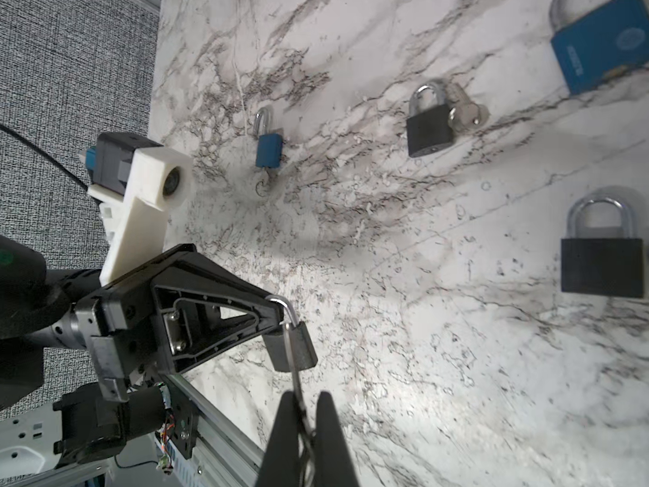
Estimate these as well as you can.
1. Between point (35, 140) and point (590, 190), which is nearer the lens?
Point (590, 190)
2. Checking: how far is point (163, 105) from my camera right now in millimetres?
Roughly 613 mm
3. in the picture how much farther away point (90, 473) is than point (634, 196)
Give it in millimetres.
Roughly 510 mm
4. Depth reading at point (92, 443) in millimetres?
Roughly 397 mm
5. what depth is point (400, 395) at
Give it in millimetres.
Roughly 242 mm
6. If you measured straight from point (590, 190) to point (35, 140) with a ruler, what would you get in millimetres?
Roughly 860 mm
7. What's the distance between point (400, 395) and point (92, 443) in millimetres?
Roughly 420 mm
8. Straight-line distance, point (163, 105) to point (90, 473) in millimetres?
Roughly 776 mm
